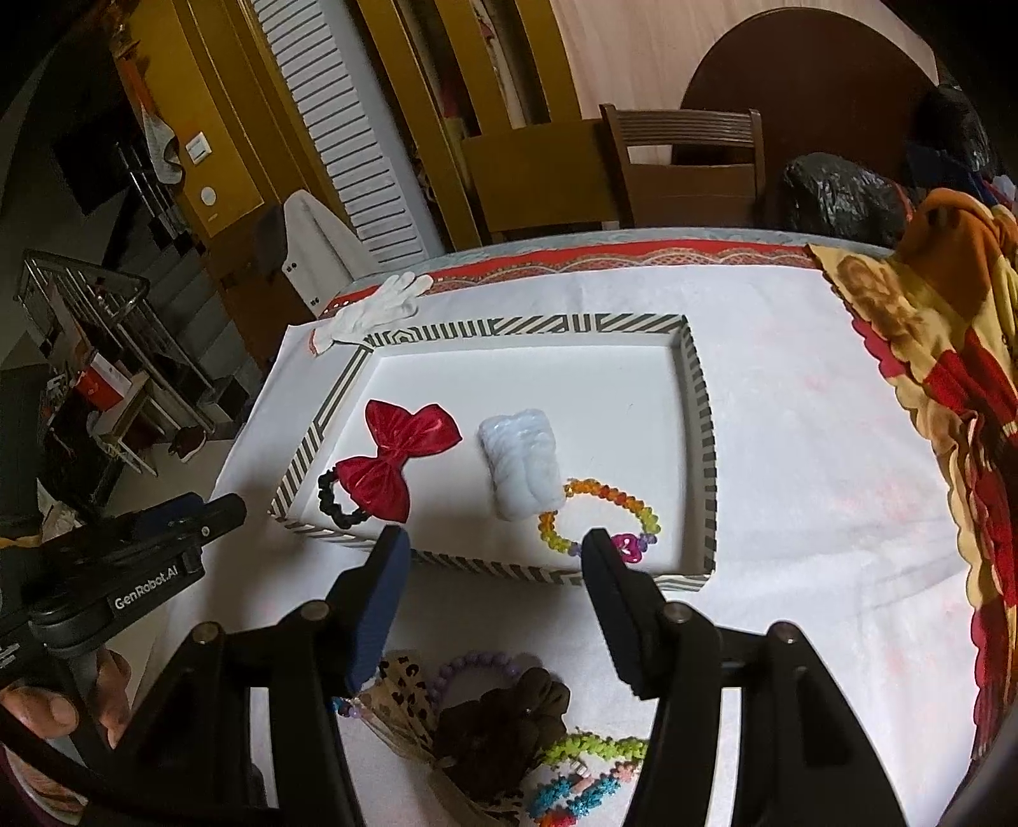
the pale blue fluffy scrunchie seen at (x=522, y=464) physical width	4.5 cm
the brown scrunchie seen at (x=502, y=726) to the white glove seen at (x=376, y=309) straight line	50.1 cm
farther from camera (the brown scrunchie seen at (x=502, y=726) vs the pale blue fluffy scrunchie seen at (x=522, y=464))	the pale blue fluffy scrunchie
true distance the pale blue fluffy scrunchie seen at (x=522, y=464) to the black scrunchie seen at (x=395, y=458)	11.5 cm
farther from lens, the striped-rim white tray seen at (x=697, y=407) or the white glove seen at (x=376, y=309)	the white glove
